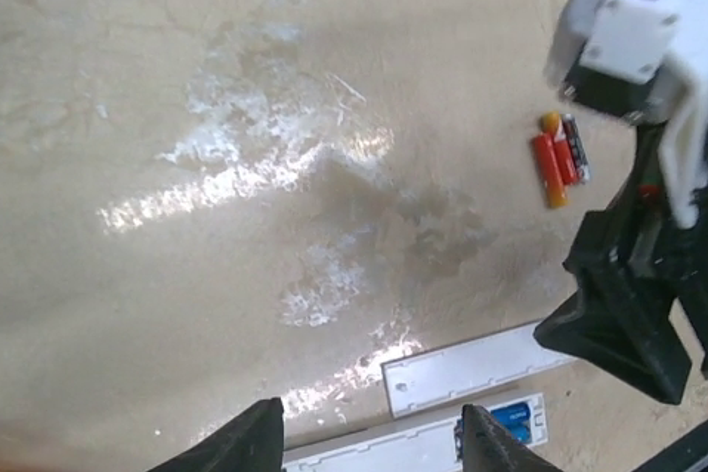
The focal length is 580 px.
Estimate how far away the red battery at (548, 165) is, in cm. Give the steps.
Real size ≈ 4.2 cm
Endpoints: (541, 135), (558, 205)
Size in the image = √((558 − 541)² + (205 − 135)²) = 72 px
Depth = focal length × real size ÷ size in the image = 580 × 4.2 ÷ 72 = 33.8 cm
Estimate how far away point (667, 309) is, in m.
0.22
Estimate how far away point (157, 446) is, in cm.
25.8
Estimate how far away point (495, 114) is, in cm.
32.6
